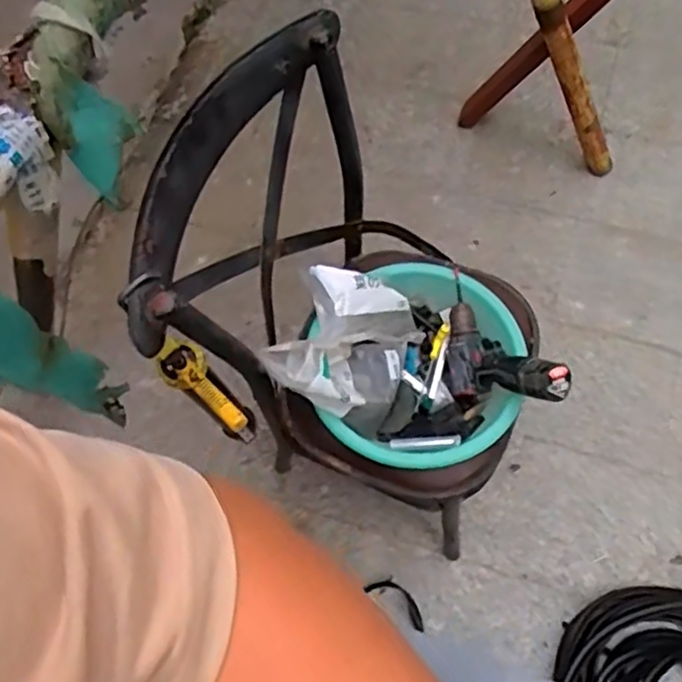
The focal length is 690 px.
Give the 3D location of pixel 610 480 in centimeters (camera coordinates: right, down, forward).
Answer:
(59.6, 30.9, 152.2)

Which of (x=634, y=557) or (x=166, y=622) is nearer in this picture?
(x=166, y=622)

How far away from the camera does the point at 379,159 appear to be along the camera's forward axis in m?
1.860

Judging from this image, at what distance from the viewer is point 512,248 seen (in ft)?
5.974

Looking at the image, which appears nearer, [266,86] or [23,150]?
[23,150]

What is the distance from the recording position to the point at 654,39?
6.751ft

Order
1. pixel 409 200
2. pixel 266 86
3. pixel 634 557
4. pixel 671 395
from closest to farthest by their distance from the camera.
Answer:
pixel 266 86 → pixel 634 557 → pixel 671 395 → pixel 409 200

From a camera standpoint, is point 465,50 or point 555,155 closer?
point 555,155

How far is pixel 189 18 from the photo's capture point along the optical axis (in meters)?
2.193

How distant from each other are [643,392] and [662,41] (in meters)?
1.124

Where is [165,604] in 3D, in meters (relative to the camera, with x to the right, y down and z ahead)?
(-0.054, 0.081, 0.212)

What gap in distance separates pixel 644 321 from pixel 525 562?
2.167 feet

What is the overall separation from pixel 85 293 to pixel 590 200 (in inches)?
53.56

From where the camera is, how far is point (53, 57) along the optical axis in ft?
1.854

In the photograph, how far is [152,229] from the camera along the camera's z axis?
0.763m

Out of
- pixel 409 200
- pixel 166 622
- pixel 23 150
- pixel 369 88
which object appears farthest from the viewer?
pixel 369 88

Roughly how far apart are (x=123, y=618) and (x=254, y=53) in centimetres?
79.5

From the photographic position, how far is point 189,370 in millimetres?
860

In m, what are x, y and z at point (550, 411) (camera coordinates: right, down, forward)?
(0.485, 0.164, 1.596)

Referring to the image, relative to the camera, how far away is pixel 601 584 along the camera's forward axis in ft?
4.735

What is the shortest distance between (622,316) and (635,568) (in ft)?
1.969

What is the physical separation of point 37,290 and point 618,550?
124.9cm

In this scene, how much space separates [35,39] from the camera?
22.16 inches
